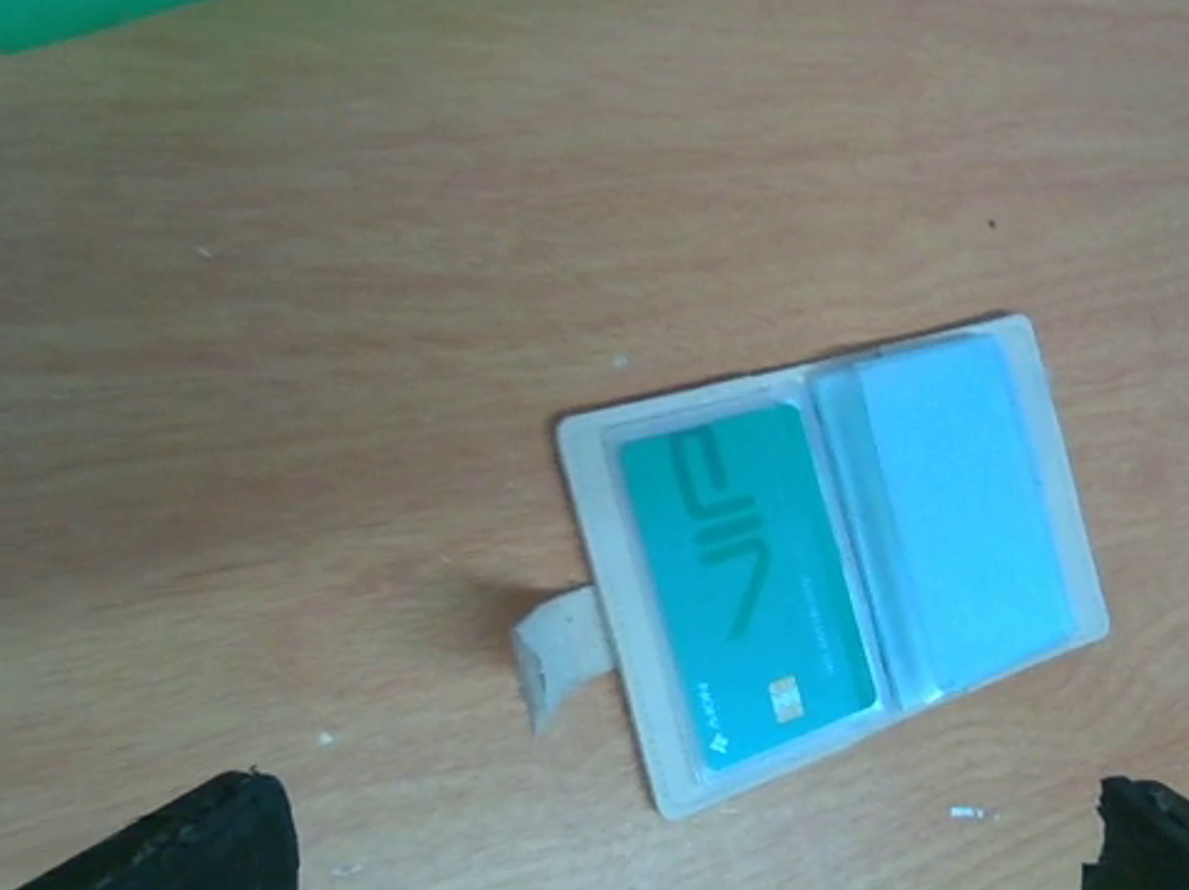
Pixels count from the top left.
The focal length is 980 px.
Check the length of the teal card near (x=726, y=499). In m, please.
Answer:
Around 0.085 metres, longest side.
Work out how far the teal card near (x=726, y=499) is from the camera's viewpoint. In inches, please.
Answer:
10.1 inches, roughly.
